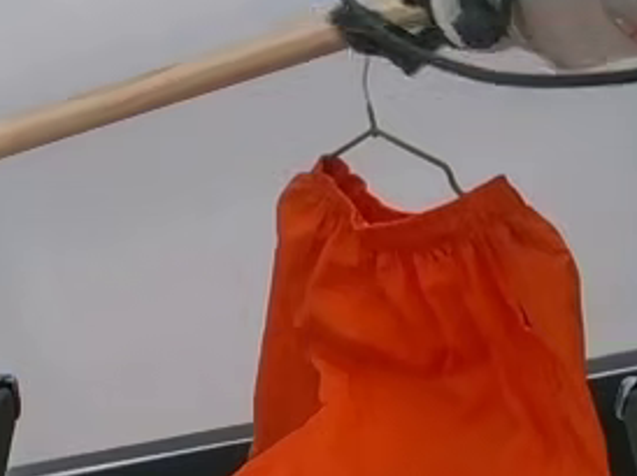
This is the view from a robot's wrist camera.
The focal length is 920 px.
I'm wondering how far the rail located at 94,119 is from the point at 370,363. Give it in cm. Leave out the unit. -> 28.3
how far away is the rail located at 94,119 from the camera in this shot
Give it in cm. Leave out the unit. -> 70.9
How far is the point at 261,472 from where the picture was taken? Give it in cm. Leave out the unit. -> 65.8
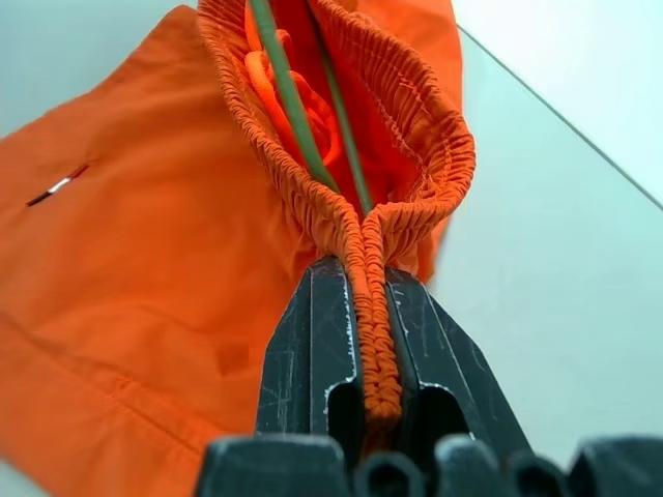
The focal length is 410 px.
I'm wondering how far the point at 88,288 is from the point at 208,21. Give it in cm. Leave out the unit. -> 12.9
how far away is the point at 25,148 from the camera in this shot
Give it in cm. Leave out the unit. -> 22.6
How far is the point at 134,141 from where the picture was taken? Give it in cm. Leave out the unit. -> 23.4
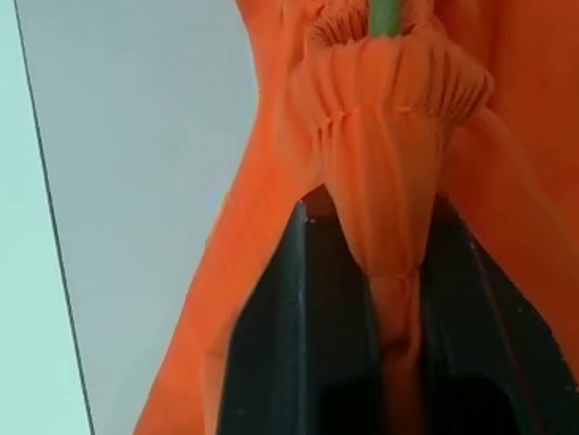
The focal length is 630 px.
I'm wondering how far the point at 387,196 is from the gathered waistband located at 389,103. Give it in cm. Leave out the unit. -> 1.0
how far away is the gathered waistband located at 389,103 from the camera in this shot
Give it in cm. Leave out the unit. -> 7.0
How far is the point at 497,348 from where the picture was taken? Give it in cm. Leave out the unit. -> 6.4
